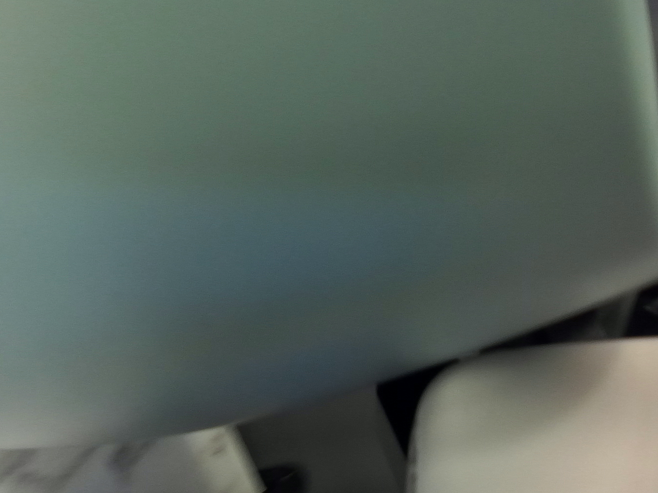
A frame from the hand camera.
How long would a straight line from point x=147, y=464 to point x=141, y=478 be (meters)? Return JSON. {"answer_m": 0.012}
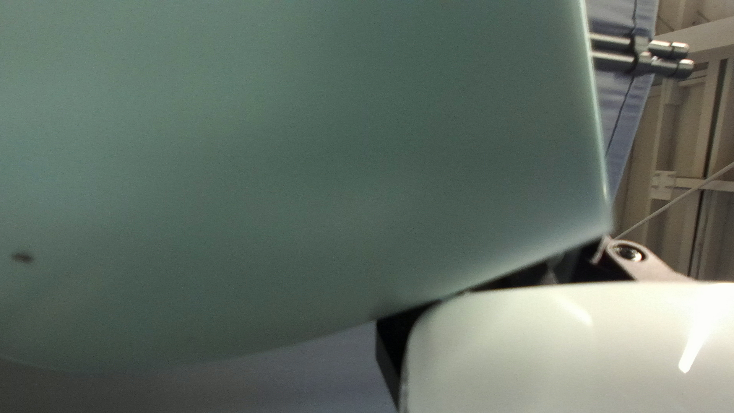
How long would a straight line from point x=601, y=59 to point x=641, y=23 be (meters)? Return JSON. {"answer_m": 0.078}
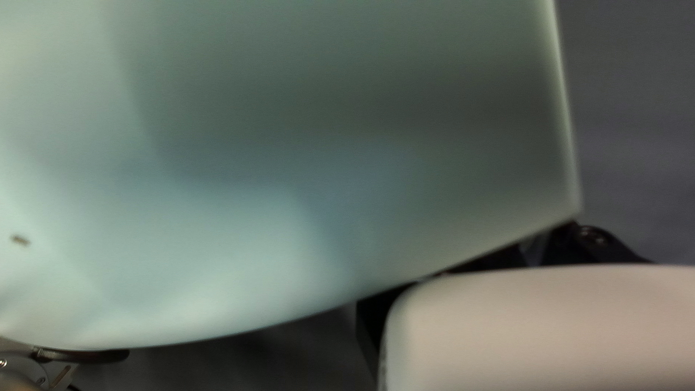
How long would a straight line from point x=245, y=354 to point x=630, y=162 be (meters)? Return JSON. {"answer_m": 0.687}
